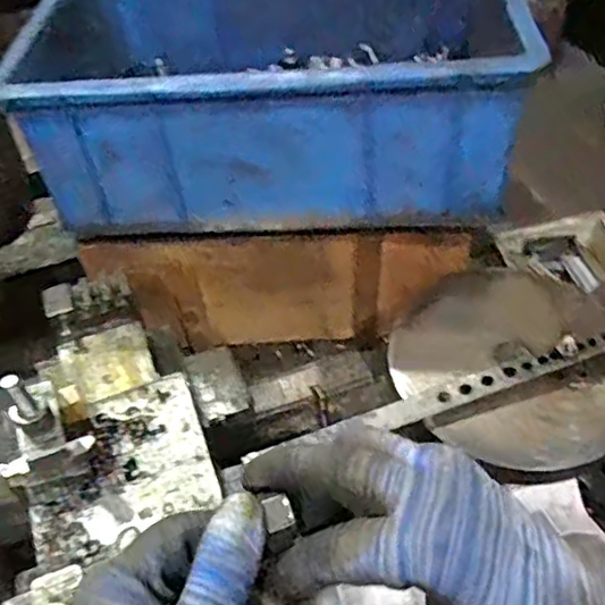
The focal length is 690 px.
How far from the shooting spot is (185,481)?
42.4 cm

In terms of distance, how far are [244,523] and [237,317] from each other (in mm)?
449

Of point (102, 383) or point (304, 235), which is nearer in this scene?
point (102, 383)

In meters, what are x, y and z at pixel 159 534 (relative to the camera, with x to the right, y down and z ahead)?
(-0.056, 0.091, 0.269)

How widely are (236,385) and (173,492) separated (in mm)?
131

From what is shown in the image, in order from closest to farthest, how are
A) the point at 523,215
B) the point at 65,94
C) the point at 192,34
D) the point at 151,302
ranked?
1. the point at 65,94
2. the point at 151,302
3. the point at 192,34
4. the point at 523,215

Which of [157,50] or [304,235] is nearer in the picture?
[304,235]

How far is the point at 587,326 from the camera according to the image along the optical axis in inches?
21.78

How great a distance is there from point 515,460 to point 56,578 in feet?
1.005

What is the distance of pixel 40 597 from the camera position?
346mm

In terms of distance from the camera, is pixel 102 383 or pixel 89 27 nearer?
pixel 102 383

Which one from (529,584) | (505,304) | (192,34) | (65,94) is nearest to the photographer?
(529,584)

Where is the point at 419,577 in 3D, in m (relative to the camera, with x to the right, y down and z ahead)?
(0.040, 0.093, 0.232)

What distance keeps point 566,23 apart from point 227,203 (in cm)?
233.2

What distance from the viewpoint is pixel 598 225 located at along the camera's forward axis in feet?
2.491

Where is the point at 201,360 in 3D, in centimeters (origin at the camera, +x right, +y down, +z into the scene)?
(-8.0, 4.6, 54.8)

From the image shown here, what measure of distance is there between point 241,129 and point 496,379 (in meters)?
0.266

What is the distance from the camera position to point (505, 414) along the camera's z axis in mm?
503

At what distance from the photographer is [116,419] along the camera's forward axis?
17.95 inches

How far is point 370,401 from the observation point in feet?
1.825

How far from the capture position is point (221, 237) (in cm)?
61.6

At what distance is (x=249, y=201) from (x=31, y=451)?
0.885ft

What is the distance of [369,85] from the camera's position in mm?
495
